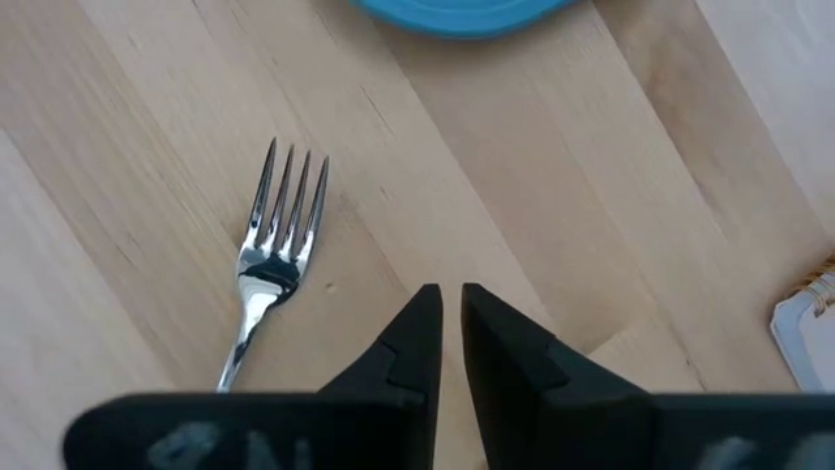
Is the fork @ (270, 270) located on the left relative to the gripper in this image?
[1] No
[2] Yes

[2]

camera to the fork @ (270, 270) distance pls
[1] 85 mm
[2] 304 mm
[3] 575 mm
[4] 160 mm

[4]

